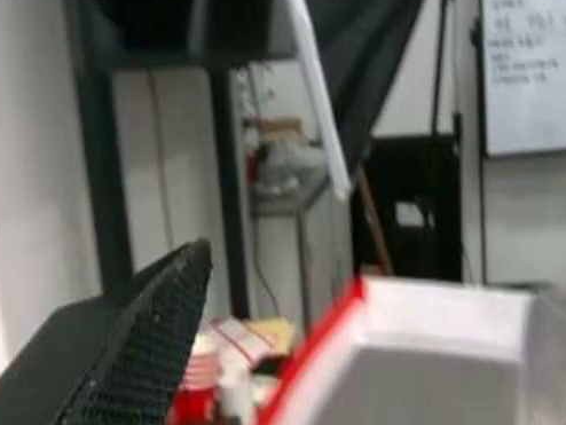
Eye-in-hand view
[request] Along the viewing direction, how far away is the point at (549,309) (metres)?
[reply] Around 0.299 metres.
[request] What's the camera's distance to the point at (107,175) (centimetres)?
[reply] About 90.2 centimetres from the camera.
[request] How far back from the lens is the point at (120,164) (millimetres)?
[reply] It's roughly 926 millimetres from the lens.
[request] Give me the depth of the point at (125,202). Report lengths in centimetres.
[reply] The point at (125,202) sits about 93.8 centimetres away.
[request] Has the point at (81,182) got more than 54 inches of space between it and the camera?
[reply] no
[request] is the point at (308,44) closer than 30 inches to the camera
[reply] no
